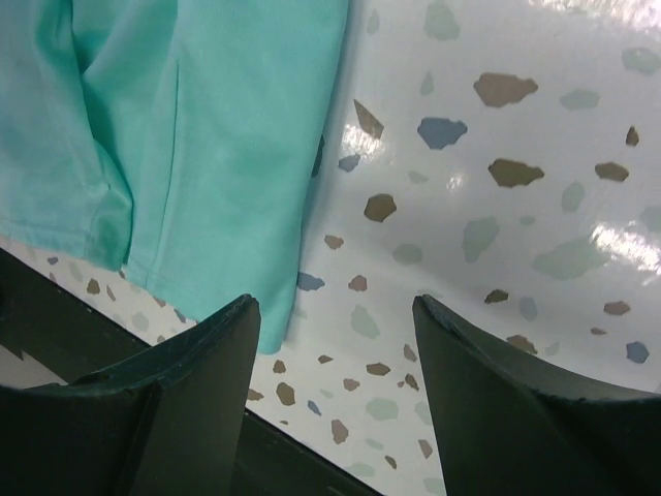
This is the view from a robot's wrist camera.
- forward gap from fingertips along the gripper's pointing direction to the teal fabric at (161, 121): 11 cm
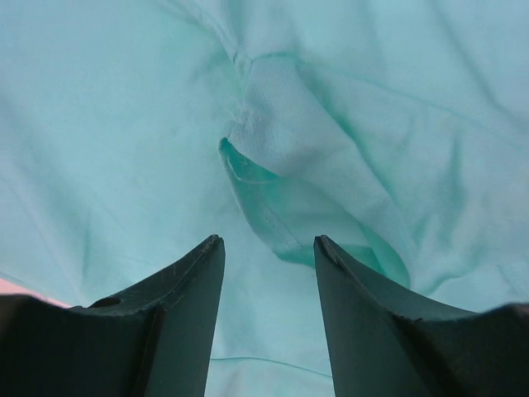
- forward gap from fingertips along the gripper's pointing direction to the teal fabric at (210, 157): 6 cm
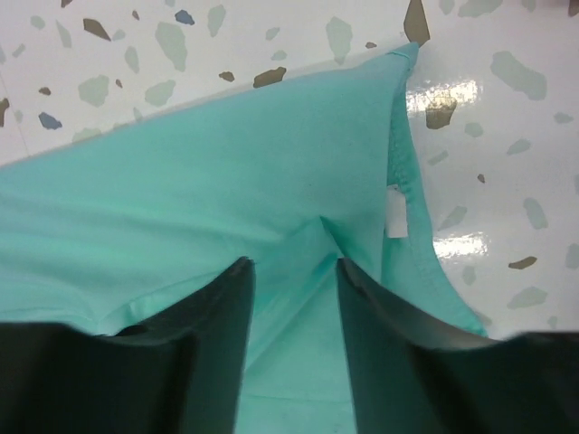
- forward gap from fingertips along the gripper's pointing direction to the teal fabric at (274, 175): 7 cm
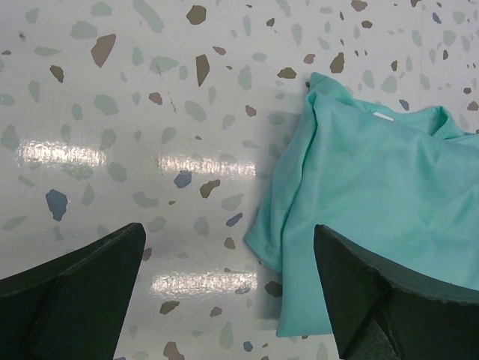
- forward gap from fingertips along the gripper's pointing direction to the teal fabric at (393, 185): 10 cm
